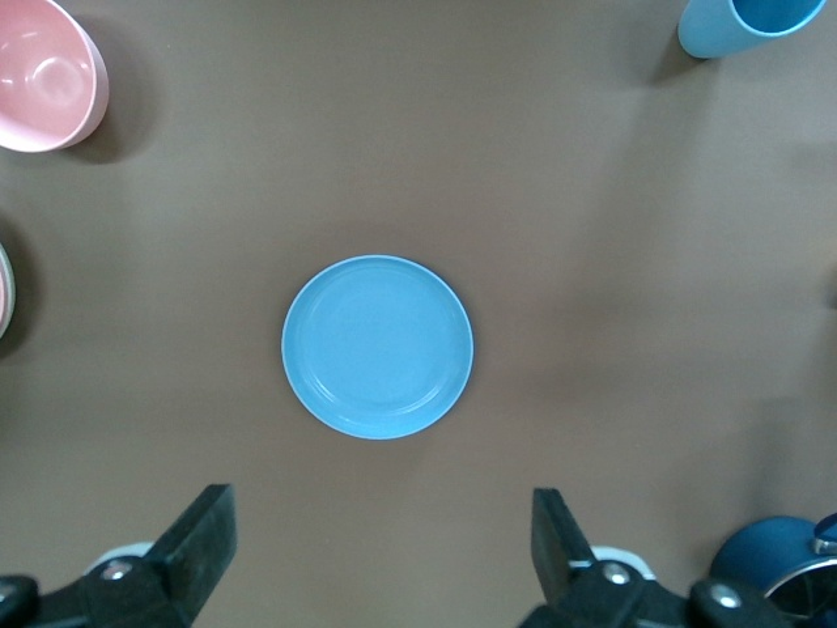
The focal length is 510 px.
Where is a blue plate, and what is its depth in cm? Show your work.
Position in the image: (375, 334)
Edges: (283, 347), (472, 347)
Apparent size = 472 - 283 = 189 px
Physical size ≈ 19.9 cm
Depth = focal length · physical size / apparent size = 510 · 19.9 / 189 = 53.7 cm
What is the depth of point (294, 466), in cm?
57.9
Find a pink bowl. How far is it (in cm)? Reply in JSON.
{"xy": [54, 75], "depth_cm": 48.6}
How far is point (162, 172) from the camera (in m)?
0.51
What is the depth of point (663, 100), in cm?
49.4
